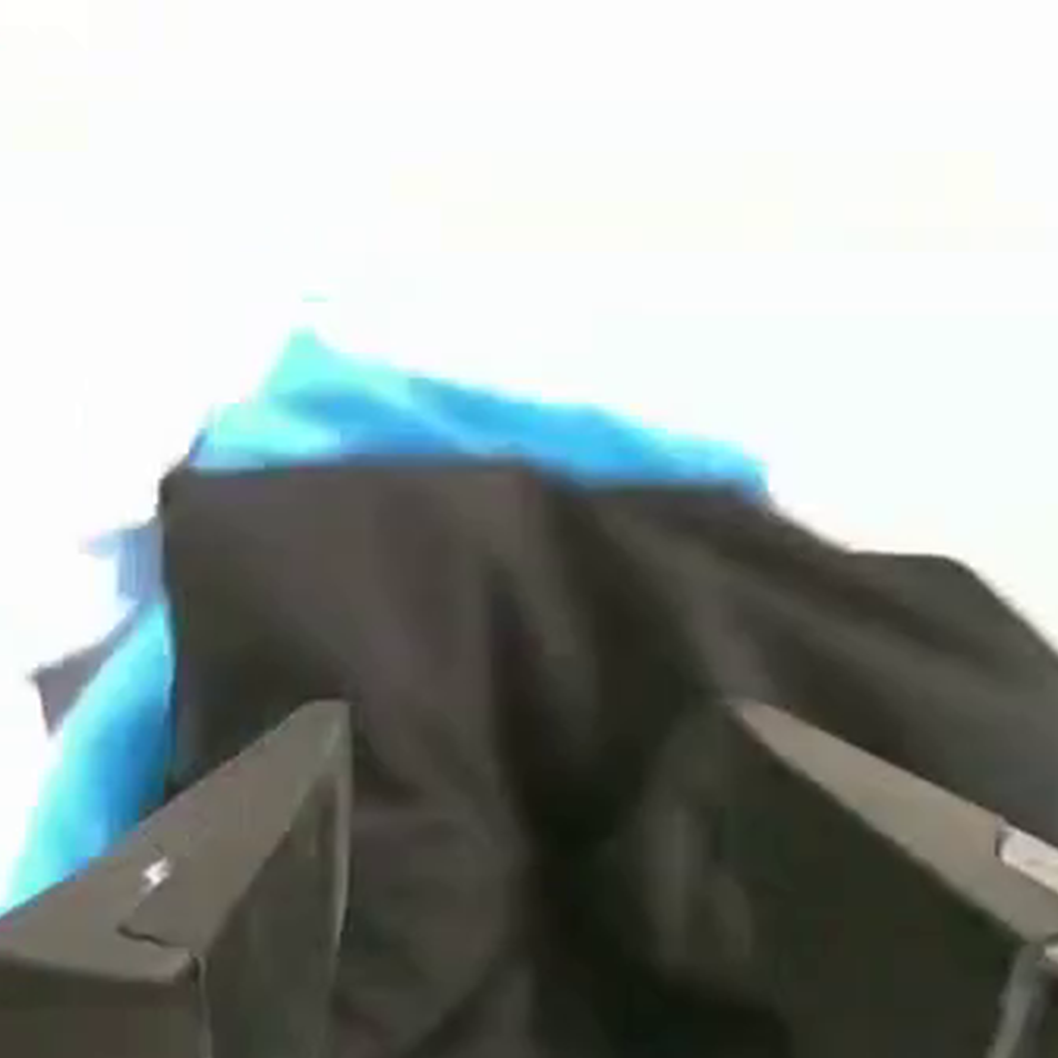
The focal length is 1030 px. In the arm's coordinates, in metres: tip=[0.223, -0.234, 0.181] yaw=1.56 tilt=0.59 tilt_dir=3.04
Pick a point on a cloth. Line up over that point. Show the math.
Cloth: pixel (527, 612)
Spot straight below the gripper: (498, 769)
Error right in the picture ≈ 0.005 m
Error up in the picture ≈ 0.026 m
Picture right, in the arm's axes = (cos(yaw), sin(yaw)) = (cos(1.56), sin(1.56)) = (0.011, 1.000)
Picture up, in the arm's axes = (-sin(yaw), cos(yaw)) = (-1.000, 0.011)
Move = error right × picture right + error up × picture up = 0.005 × (0.011, 1.000) + 0.026 × (-1.000, 0.011) = (-0.026, 0.005) m
Goal = tip + move = (0.223, -0.234) + (-0.026, 0.005) = (0.197, -0.229) m
Distance to move = √((-0.026)² + 0.005²) = 0.026 m
Lined up already (within 0.02 m)? 0.026 ≥ 0.02, so no
